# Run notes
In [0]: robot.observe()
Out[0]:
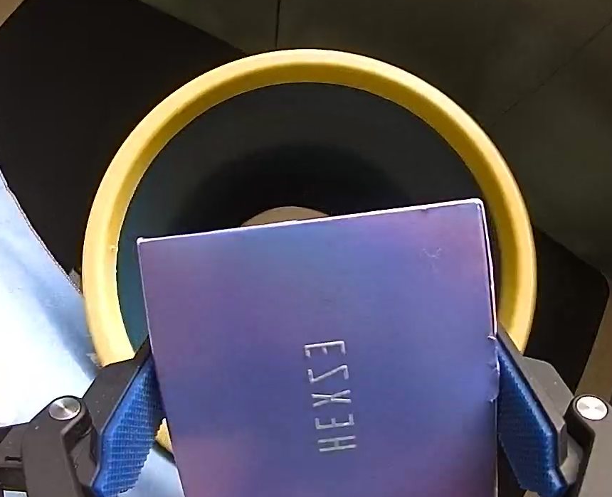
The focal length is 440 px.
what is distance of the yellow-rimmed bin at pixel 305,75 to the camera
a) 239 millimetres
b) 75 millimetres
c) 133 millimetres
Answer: a
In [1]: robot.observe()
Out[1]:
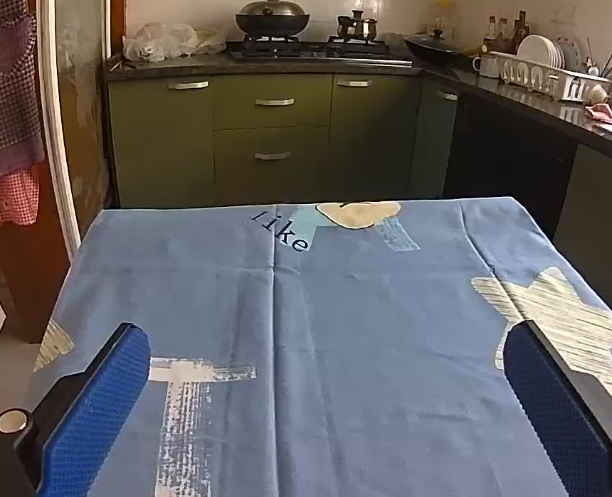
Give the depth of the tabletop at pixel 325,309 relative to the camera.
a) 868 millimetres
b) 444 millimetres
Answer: b
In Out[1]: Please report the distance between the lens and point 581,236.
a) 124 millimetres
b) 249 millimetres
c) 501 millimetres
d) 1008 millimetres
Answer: d
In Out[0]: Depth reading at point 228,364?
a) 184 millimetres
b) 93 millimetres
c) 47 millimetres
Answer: b
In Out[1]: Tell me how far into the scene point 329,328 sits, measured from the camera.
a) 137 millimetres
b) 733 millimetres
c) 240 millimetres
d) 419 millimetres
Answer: d
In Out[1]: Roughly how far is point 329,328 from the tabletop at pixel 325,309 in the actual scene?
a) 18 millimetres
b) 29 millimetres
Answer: b
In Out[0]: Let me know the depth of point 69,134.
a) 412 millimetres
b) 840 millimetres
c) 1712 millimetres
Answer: b
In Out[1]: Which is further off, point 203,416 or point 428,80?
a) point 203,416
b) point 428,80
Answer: b
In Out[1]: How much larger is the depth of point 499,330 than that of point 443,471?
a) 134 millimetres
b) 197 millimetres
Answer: a
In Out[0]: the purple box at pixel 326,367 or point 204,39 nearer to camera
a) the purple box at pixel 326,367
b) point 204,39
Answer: a
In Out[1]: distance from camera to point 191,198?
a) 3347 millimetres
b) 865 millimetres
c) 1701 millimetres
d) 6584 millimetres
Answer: c
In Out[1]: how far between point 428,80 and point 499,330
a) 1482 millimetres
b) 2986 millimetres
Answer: a
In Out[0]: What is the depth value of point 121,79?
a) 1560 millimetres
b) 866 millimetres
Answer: b
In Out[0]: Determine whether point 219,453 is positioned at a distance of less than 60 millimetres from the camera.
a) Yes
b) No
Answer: b
